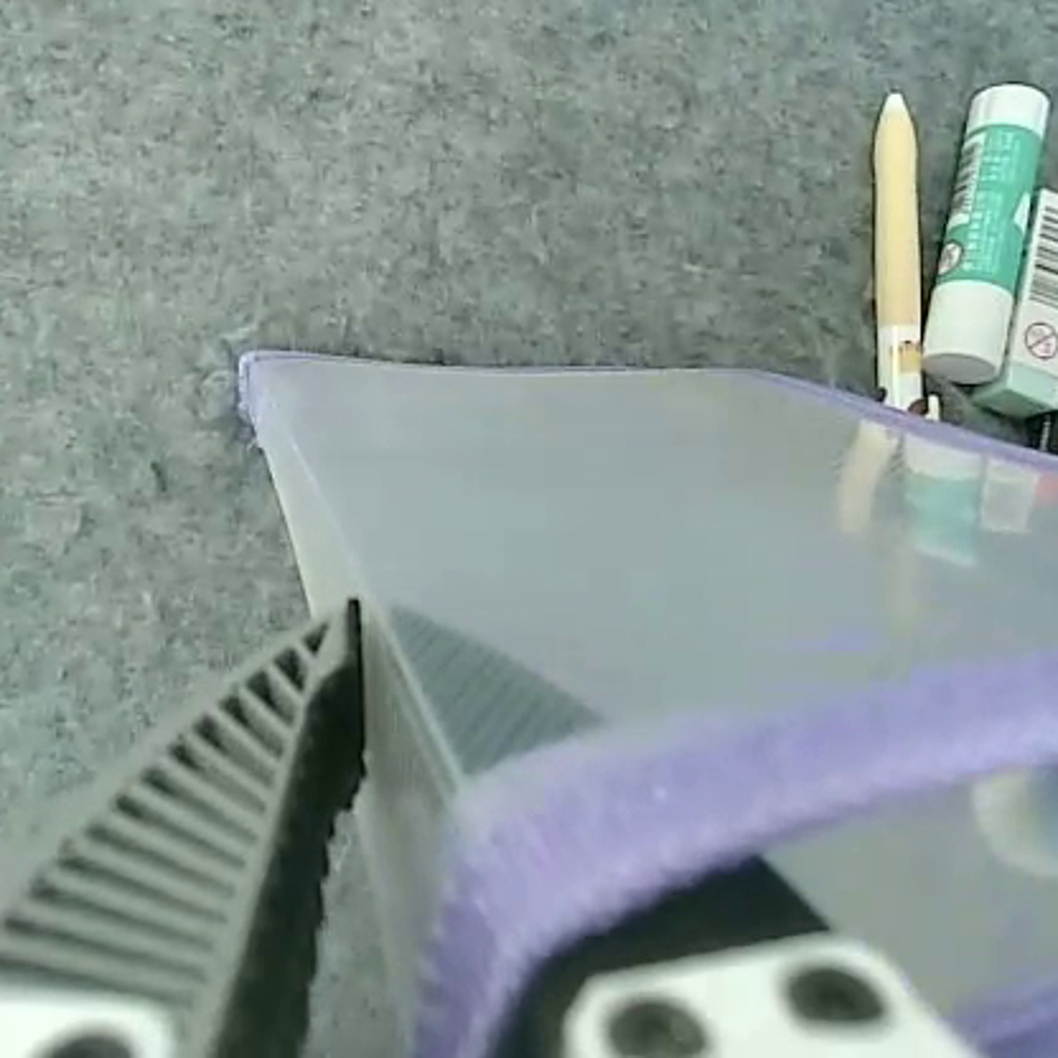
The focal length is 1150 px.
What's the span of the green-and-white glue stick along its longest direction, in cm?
8.3cm
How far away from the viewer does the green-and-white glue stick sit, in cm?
29.9cm
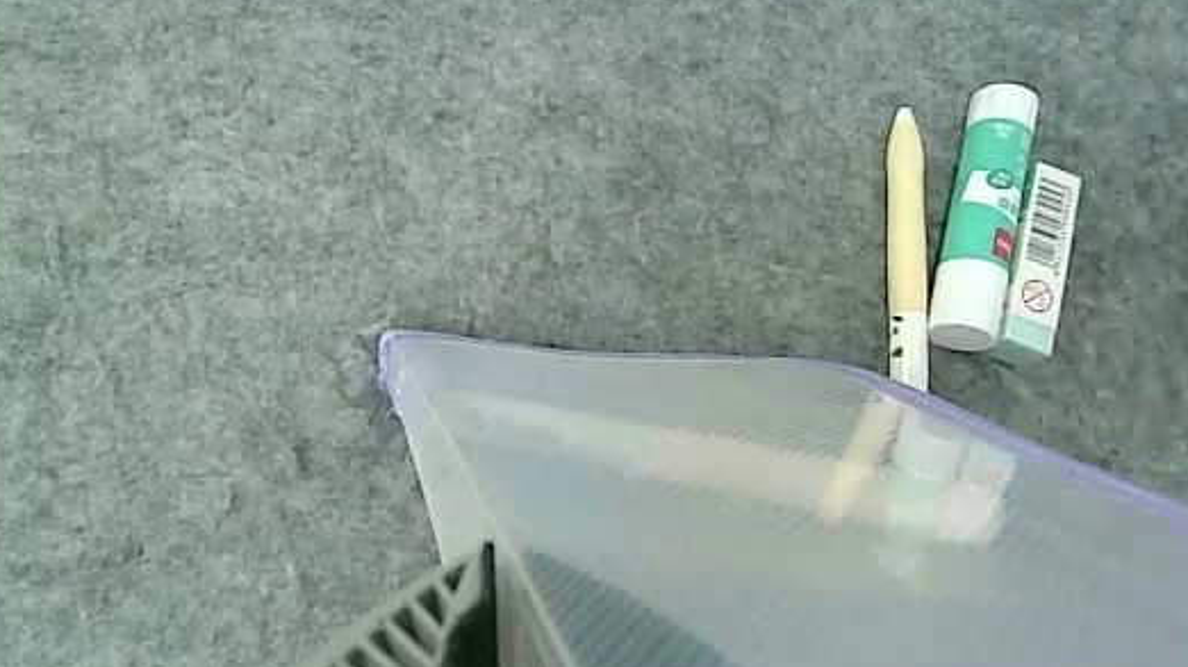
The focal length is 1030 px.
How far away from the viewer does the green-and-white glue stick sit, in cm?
30.3cm
